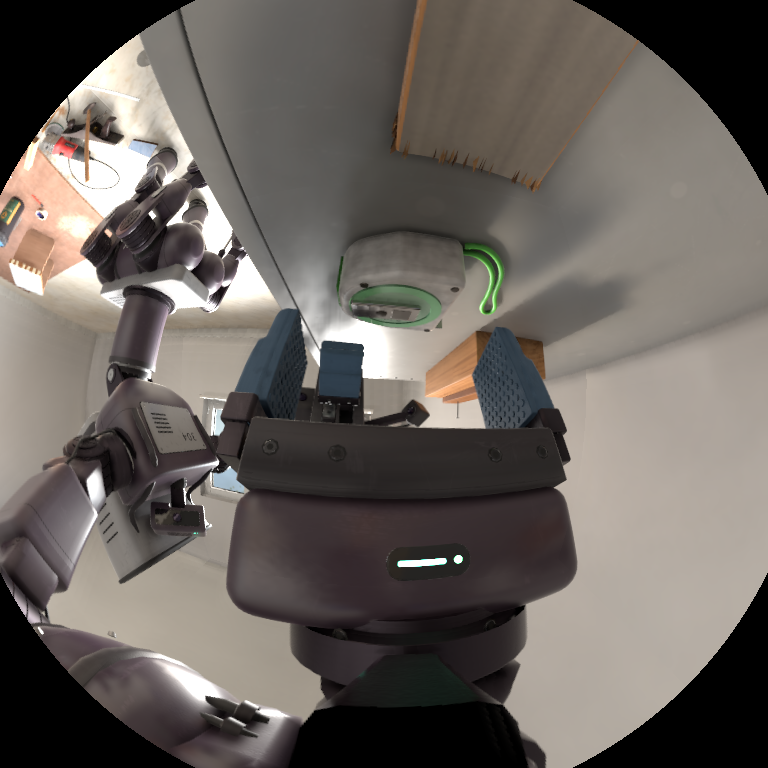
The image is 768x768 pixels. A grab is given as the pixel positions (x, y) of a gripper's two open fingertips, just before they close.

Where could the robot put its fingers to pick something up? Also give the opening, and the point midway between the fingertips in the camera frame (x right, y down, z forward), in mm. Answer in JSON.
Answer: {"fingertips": [[331, 277], [469, 239]], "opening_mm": 90, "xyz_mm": [4, -71, 133]}

